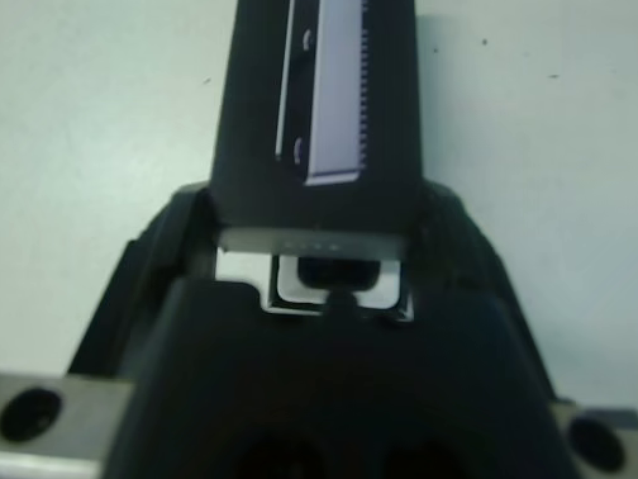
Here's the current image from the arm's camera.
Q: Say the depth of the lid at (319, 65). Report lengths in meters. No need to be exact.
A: Roughly 0.10 m
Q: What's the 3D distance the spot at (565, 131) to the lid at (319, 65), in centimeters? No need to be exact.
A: Roughly 11 cm
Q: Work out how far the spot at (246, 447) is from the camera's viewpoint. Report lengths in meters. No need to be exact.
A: Roughly 0.04 m
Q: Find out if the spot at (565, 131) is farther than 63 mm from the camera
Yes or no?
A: Yes
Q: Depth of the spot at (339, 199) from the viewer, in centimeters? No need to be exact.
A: Roughly 9 cm
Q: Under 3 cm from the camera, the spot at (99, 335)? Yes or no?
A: No
